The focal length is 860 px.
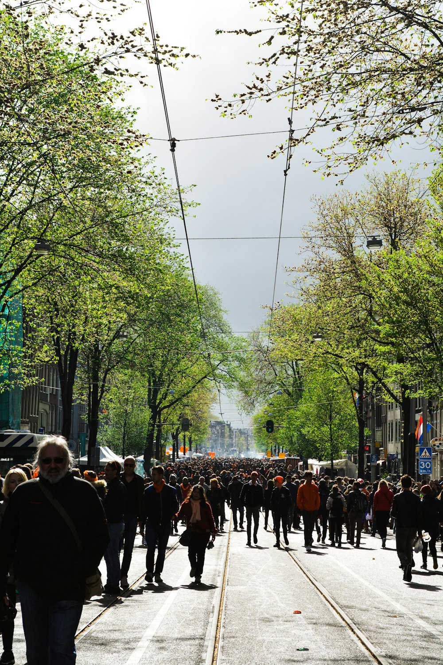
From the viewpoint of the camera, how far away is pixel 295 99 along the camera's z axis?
1205 cm

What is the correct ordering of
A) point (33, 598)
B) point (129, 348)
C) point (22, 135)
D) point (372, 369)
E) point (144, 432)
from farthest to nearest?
point (144, 432) → point (129, 348) → point (372, 369) → point (22, 135) → point (33, 598)

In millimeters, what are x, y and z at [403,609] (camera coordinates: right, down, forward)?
(2381, 3616, 11281)

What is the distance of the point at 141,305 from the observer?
2747cm

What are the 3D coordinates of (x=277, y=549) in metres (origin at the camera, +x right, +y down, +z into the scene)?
(1.36, 5.27, 21.02)

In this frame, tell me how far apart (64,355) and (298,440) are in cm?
3602

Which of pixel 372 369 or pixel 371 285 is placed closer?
pixel 371 285

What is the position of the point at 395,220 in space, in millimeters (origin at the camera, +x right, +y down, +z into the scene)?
(7146, -4576, 35406)

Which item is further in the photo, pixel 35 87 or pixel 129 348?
pixel 129 348

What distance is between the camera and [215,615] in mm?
10305

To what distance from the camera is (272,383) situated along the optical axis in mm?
74125

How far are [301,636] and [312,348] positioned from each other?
1201 inches

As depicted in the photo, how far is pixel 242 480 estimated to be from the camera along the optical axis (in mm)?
35094

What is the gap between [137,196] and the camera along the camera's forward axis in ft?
92.1

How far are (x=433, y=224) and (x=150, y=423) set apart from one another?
114 feet

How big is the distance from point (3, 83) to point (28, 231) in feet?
25.4

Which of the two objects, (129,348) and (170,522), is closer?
(170,522)

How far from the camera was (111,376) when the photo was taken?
1702 inches

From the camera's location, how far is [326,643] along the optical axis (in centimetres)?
858

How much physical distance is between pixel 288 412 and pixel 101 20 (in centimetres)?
5822

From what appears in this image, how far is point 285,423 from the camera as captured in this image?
7438cm

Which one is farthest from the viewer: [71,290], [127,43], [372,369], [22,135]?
[372,369]

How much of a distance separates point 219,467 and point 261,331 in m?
11.3
